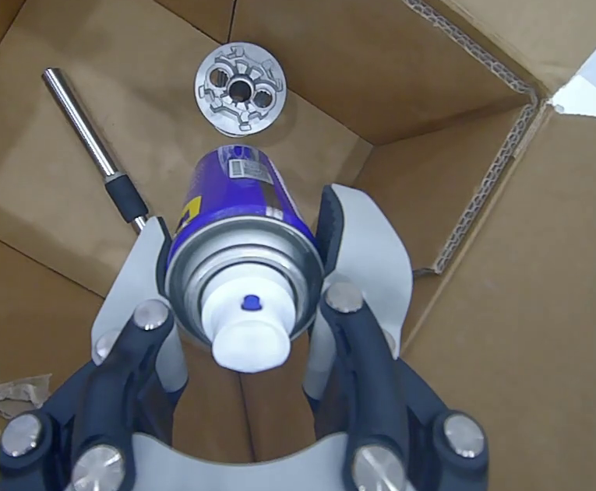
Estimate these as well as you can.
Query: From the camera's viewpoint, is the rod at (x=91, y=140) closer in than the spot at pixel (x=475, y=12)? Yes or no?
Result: no
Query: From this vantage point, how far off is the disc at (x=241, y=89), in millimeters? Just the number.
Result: 236
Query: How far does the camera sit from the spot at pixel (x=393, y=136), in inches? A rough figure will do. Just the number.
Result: 11
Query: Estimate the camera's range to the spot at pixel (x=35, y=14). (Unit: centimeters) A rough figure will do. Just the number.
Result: 24
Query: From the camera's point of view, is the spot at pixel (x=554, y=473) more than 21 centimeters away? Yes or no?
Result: no
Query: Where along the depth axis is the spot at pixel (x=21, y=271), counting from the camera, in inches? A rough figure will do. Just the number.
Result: 10
